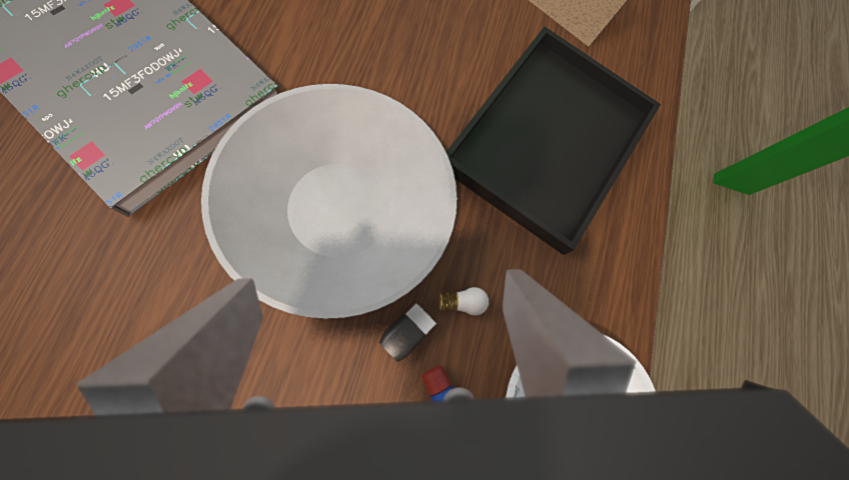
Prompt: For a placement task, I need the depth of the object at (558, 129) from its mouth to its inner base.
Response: approximately 1.2 centimetres

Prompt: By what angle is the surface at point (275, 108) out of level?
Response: approximately 43°

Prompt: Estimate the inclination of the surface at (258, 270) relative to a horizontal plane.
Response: approximately 41°

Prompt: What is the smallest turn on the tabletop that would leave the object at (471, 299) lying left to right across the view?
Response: approximately 1°

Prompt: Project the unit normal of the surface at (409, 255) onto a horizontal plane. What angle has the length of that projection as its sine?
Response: approximately 40°

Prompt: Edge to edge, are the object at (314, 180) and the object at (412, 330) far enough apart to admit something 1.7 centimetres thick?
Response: yes

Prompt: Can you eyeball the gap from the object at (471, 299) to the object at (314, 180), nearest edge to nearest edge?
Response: approximately 3.0 centimetres

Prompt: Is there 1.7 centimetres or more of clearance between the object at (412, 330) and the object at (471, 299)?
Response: no

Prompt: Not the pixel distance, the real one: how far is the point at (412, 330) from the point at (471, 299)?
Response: approximately 4.4 centimetres

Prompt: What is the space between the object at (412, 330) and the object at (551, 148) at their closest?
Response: approximately 9.7 centimetres

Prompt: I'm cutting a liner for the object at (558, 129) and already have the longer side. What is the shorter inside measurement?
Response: approximately 10.8 centimetres

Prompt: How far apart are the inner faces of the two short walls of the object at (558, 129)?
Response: approximately 14.7 centimetres

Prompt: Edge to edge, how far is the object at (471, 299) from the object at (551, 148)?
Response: approximately 6.2 centimetres

